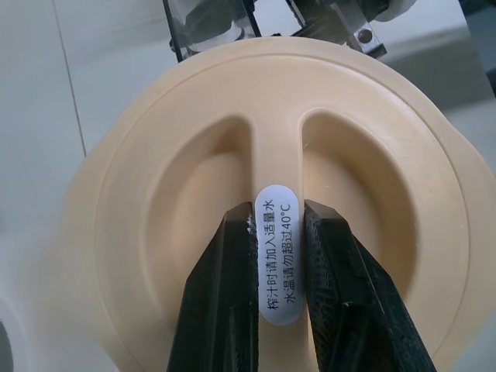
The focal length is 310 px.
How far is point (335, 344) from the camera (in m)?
0.064
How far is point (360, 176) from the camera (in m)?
0.113
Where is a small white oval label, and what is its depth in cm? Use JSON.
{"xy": [276, 203], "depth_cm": 9.2}
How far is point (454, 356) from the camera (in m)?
0.088
